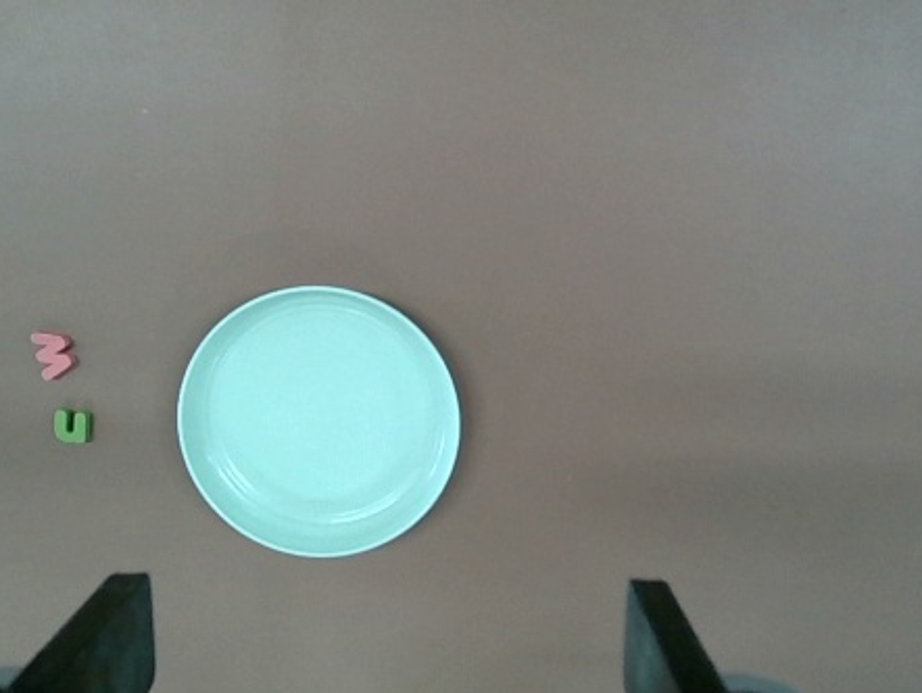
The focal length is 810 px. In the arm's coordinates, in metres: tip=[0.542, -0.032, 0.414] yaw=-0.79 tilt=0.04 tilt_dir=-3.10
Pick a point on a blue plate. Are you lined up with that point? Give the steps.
Blue plate: at (316, 420)
Where the gripper would land: (442, 304)
Offset right in the picture ~ -0.093 m
Offset up in the picture ~ -0.084 m
Picture right, in the arm's axes = (cos(yaw), sin(yaw)) = (cos(-0.79), sin(-0.79)) = (0.704, -0.710)
Picture up, in the arm's axes = (-sin(yaw), cos(yaw)) = (0.710, 0.704)
Move = offset right * picture right + offset up * picture up = -0.093 * (0.704, -0.710) + (-0.084) * (0.710, 0.704) = (-0.125, 0.007) m
Target = tip + move = (0.542, -0.032) + (-0.125, 0.007) = (0.417, -0.025) m
Distance to move = sqrt((-0.125)**2 + 0.007**2) = 0.125 m
Lined up (within 0.02 m)? 0.125 >= 0.02, so no
